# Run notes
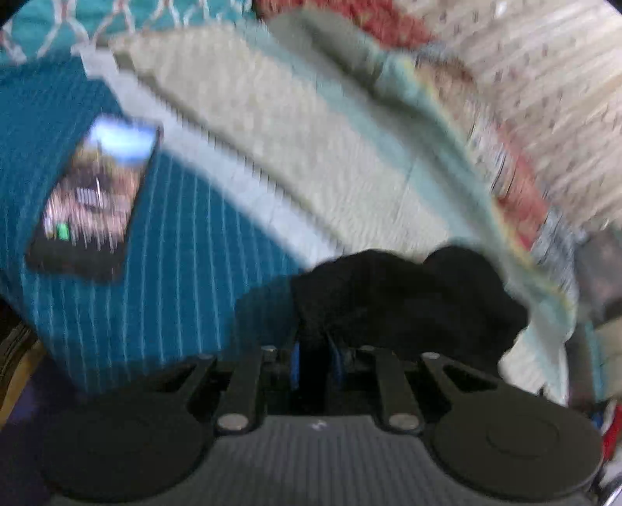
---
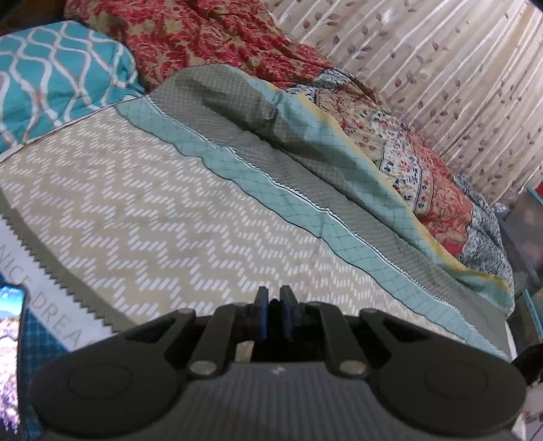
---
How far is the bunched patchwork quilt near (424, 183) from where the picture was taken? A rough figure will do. 582 millimetres
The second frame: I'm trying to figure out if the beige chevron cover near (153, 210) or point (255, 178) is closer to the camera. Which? the beige chevron cover near (153, 210)
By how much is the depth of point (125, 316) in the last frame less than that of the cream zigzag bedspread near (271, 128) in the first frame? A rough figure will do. 128 millimetres
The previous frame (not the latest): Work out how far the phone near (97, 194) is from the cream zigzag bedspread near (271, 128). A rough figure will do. 214 millimetres
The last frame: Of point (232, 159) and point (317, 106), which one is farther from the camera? point (317, 106)
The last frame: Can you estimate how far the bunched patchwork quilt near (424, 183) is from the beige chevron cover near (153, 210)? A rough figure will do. 626 millimetres
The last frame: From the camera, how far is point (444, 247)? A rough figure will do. 629 millimetres
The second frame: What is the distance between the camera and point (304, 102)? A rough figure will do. 545 millimetres
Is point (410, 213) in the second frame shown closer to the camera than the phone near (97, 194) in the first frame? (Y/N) N
